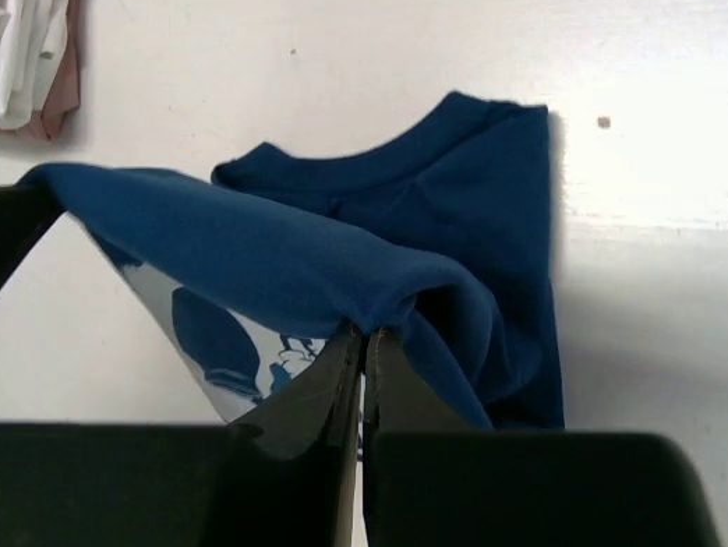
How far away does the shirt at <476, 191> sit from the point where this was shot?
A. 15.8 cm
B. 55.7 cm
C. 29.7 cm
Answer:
C.
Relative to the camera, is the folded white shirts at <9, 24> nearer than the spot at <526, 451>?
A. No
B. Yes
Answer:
A.
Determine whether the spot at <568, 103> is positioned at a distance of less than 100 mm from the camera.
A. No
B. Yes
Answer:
A.
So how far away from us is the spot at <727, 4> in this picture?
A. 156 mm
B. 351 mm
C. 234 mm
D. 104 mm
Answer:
C.
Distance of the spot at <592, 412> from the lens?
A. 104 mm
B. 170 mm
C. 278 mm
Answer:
C.
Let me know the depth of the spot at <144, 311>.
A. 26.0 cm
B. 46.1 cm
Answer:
B.
